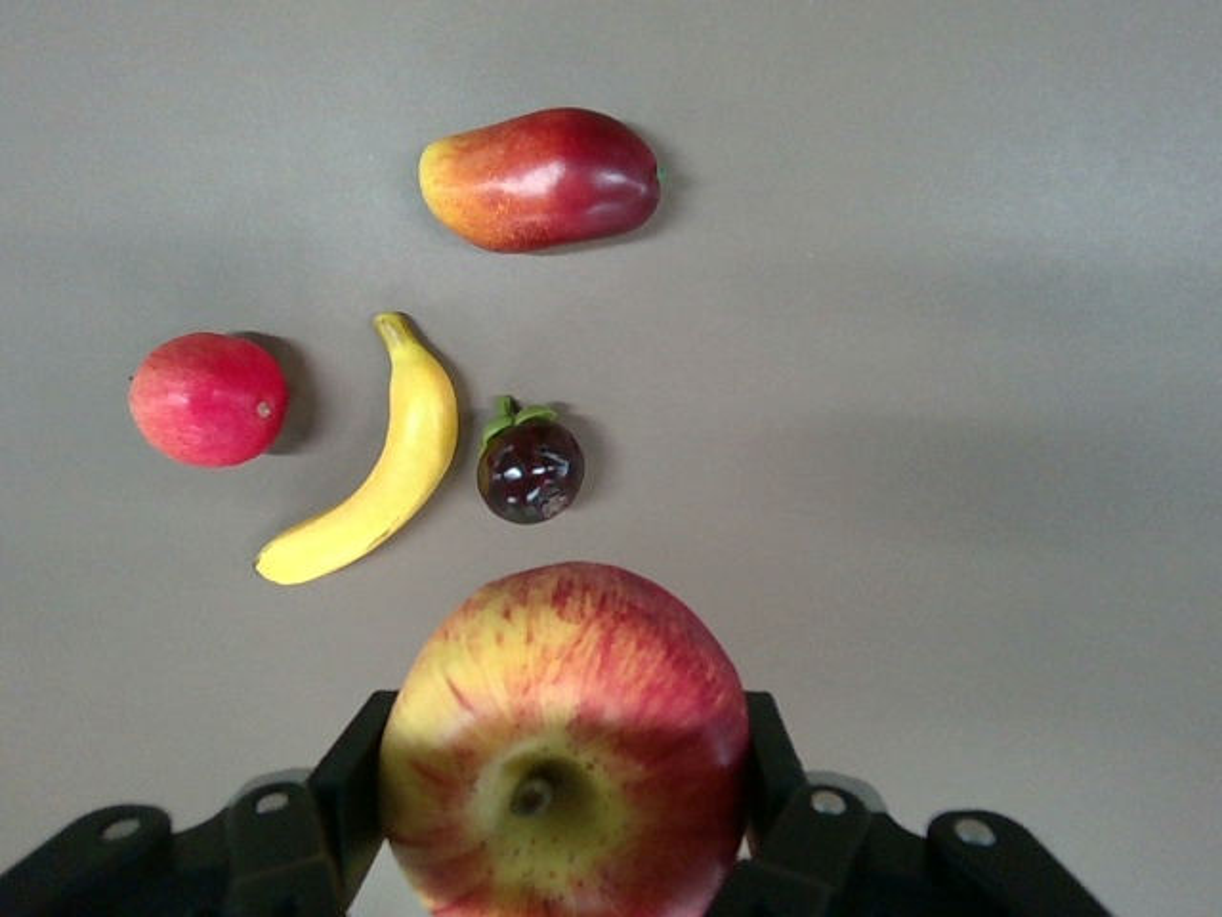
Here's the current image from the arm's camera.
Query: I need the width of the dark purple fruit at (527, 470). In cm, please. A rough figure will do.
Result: The dark purple fruit at (527, 470): about 6 centimeters.
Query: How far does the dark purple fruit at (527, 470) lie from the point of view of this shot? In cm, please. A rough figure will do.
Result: 40 centimeters or so.
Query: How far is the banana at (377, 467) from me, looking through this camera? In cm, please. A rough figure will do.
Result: 43 centimeters.
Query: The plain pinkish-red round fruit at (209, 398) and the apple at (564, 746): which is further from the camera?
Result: The plain pinkish-red round fruit, I'd say.
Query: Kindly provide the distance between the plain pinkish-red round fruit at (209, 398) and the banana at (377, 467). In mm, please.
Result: Close to 95 millimeters.
